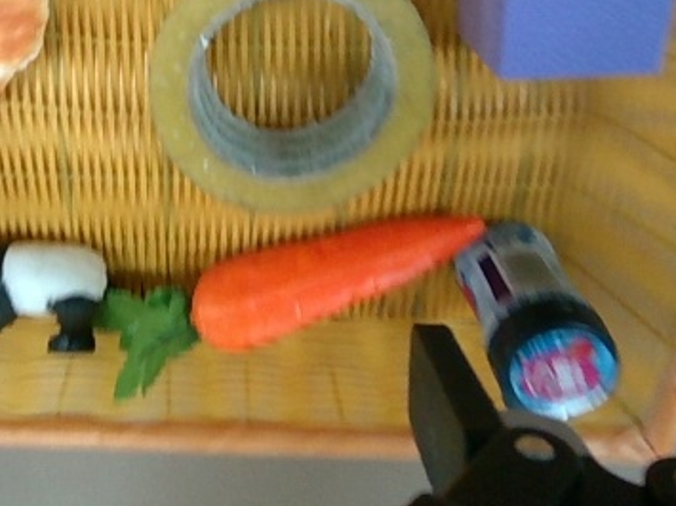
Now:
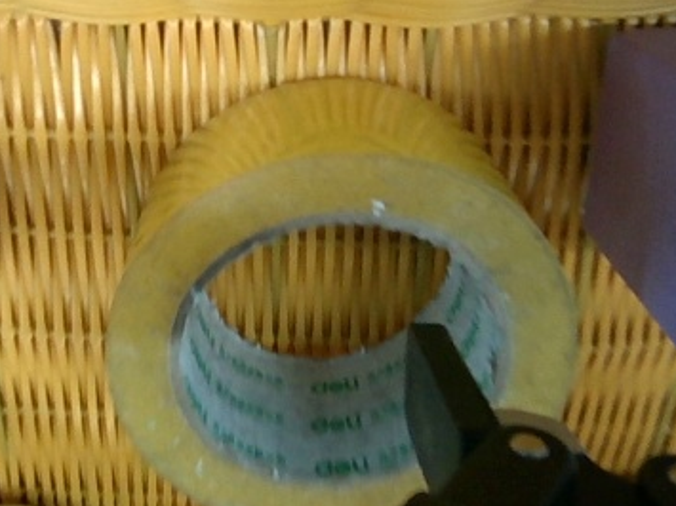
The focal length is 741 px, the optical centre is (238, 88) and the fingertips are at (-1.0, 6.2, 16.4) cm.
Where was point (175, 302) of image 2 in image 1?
[191, 47]
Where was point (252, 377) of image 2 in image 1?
[240, 133]
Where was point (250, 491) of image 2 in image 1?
[237, 182]
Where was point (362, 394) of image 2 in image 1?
[312, 141]
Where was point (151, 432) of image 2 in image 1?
[175, 140]
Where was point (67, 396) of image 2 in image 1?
[114, 164]
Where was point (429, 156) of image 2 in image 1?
out of view
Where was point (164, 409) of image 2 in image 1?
[184, 123]
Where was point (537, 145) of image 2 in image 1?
out of view
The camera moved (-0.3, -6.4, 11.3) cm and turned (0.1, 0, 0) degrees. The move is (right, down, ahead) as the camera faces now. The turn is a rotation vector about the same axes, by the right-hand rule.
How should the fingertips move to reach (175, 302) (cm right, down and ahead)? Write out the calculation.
Match in image 1: (191, 47)
Lens distortion: small
With the camera's turn undone = (191, 47) rotated by (-0.1, 0, 0) degrees = (191, 48)
Parallax in y = 48 - 302 = -254 px
Pixels from centre = 48 - 88 = -40 px
Depth = (focal length · move down - pixels from centre · move ahead) / parallax = (741 · (-6.4) - (-40) · 11.3) / (-254) = (-4742.4 - (-452)) / (-254) = -4290.4 / (-254) = 16.9 cm
Right of the camera = (x - centre x) · depth / focal length = (175 - 238) · 16.9 / 741 = -1.4 cm
Down from the camera = (y - centre y) · depth / focal length = (302 - 88) · 16.9 / 741 = 4.9 cm
Offset = (right, down, depth) - fingertips = (-1.4, 4.9, 16.9) - (-1.0, 6.2, 16.4) = (-0.4, -1.3, 0.5) cm
Would the fingertips close on that exact spot? maybe
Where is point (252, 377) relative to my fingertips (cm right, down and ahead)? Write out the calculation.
Match in image 1: (240, 133)
Lens distortion: small
With the camera's turn undone = (240, 133) rotated by (-0.1, 0, 0) degrees = (240, 134)
Parallax in y = 134 - 377 = -243 px
Pixels from centre = 134 - 88 = 46 px
Depth = (focal length · move down - pixels from centre · move ahead) / parallax = (741 · (-6.4) - 46 · 11.3) / (-243) = (-4742.4 - 519.8) / (-243) = -5262.2 / (-243) = 21.7 cm
Right of the camera = (x - centre x) · depth / focal length = (252 - 238) · 21.7 / 741 = 0.4 cm
Down from the camera = (y - centre y) · depth / focal length = (377 - 88) · 21.7 / 741 = 8.5 cm
Offset = (right, down, depth) - fingertips = (0.4, 8.5, 21.7) - (-1.0, 6.2, 16.4) = (1.4, 2.3, 5.3) cm
Would the fingertips close on that exact spot? no
